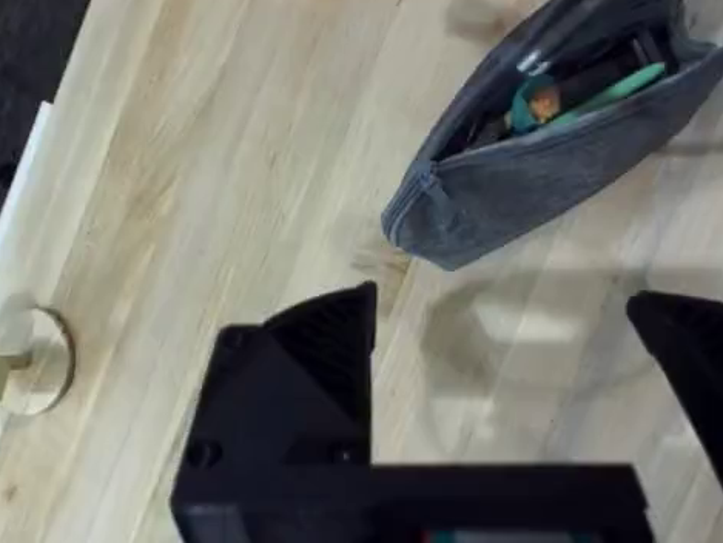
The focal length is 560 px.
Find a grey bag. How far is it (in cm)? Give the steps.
Position in the image: (478, 195)
Endpoints: (488, 56), (600, 187)
Size in the image = √((600 - 488)² + (187 - 56)²) = 172 px
Actual size ≈ 11.2 cm
Distance from the camera = focal length · actual size / size in the image = 560 · 11.2 / 172 = 36.5 cm
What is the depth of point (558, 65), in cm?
36.8
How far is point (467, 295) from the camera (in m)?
0.416
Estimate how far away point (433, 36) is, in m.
0.440
